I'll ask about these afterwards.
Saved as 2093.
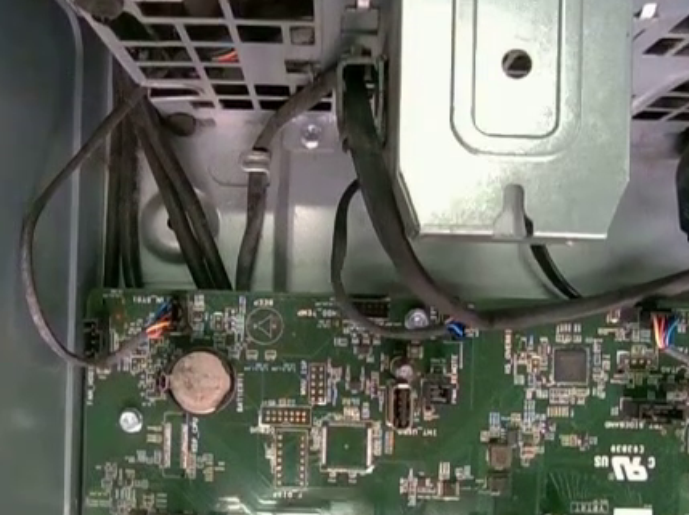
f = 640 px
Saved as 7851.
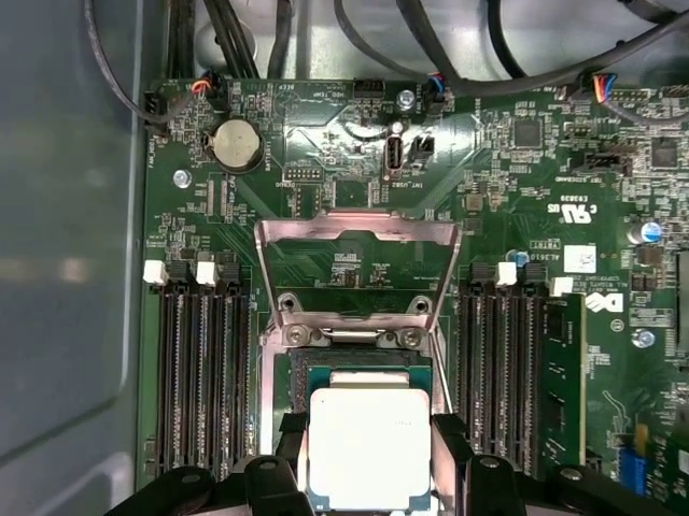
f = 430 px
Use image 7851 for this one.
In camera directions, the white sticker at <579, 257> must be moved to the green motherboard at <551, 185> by 0.011 m to the left, 0.031 m up and 0.001 m forward.
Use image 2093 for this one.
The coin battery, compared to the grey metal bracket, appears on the left side in the image.
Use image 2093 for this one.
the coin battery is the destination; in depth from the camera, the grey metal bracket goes farther
